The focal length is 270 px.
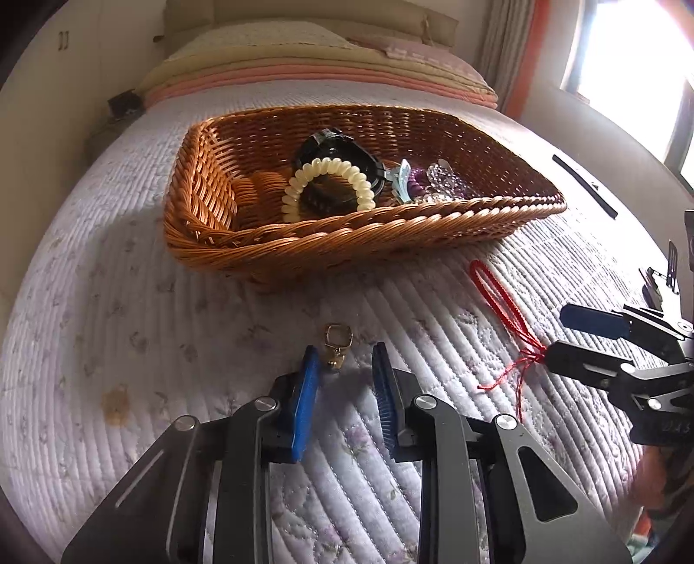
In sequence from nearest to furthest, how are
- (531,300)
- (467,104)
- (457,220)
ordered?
(457,220) < (531,300) < (467,104)

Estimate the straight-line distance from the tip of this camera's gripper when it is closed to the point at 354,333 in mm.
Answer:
13

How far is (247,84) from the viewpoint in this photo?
664 millimetres

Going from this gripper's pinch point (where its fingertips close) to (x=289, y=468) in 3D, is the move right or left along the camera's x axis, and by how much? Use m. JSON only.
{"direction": "left", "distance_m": 0.024}

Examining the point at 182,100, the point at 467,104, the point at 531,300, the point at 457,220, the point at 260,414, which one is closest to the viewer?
the point at 260,414

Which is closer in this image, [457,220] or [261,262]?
[261,262]

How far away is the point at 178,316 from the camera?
0.420ft

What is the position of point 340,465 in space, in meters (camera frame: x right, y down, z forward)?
(-0.003, 0.075, 0.095)

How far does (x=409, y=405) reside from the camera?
79 millimetres

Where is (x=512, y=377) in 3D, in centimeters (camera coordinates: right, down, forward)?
(9.8, 5.3, 12.9)

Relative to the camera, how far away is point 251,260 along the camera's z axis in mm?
83

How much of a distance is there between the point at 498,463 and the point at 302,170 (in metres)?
0.16

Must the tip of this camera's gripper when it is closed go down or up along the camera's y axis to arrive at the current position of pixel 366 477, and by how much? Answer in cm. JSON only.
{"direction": "down", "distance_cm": 4.6}

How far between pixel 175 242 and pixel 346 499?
0.402ft

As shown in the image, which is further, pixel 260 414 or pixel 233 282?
pixel 233 282

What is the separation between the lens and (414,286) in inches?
6.44

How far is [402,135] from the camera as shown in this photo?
250 millimetres

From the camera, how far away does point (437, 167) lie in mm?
206

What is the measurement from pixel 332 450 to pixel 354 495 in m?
0.02

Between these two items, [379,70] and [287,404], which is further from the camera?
[379,70]

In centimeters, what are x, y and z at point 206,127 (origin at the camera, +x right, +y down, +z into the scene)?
(-11.3, -12.9, 16.6)

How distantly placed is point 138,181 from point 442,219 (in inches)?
12.31

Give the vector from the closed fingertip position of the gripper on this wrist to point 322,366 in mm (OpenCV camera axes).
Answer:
(-11, 3, -7)

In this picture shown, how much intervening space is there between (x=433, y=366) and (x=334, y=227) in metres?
0.09

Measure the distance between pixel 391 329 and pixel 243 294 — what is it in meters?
0.08

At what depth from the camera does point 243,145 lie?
0.649 ft

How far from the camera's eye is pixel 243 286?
0.15 meters
